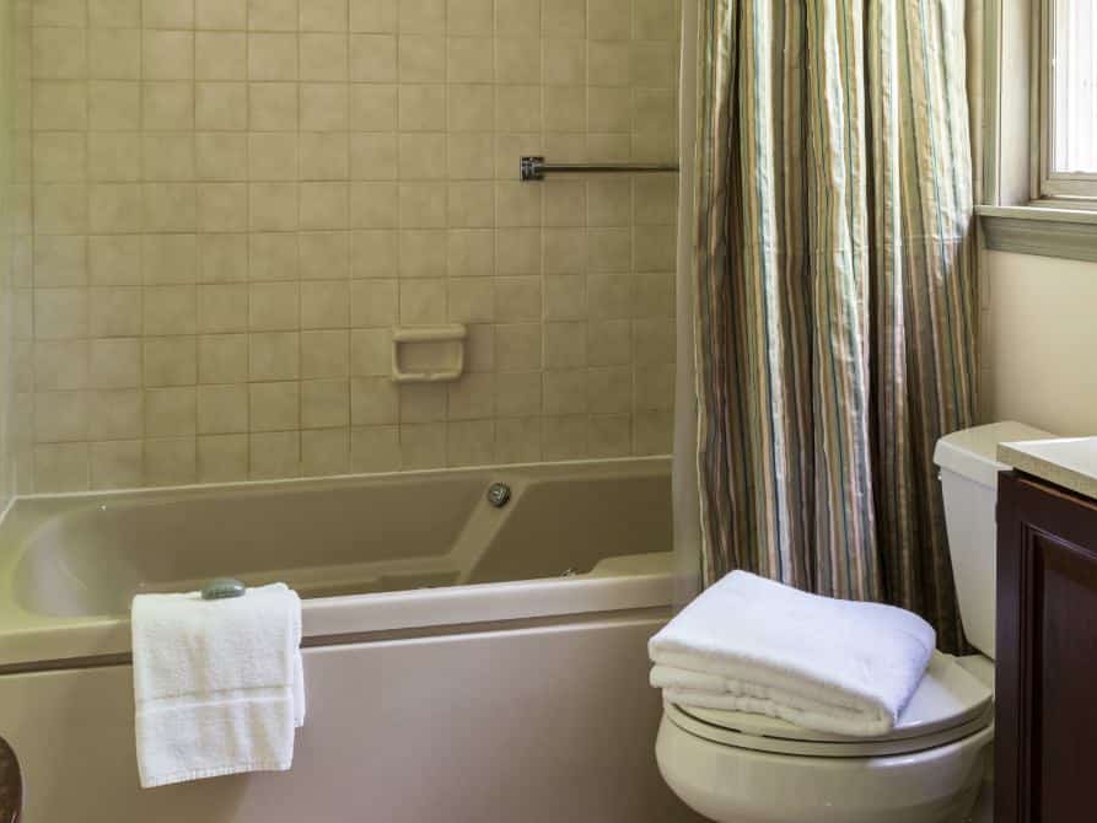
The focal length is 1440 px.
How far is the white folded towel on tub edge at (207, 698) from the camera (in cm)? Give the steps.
Endpoints: (199, 592), (199, 780)
Real size ~ 30.2 cm
Size in the image = 780 - 592 = 188 px
Depth = focal length * real size / size in the image = 1440 * 30.2 / 188 = 231.3 cm
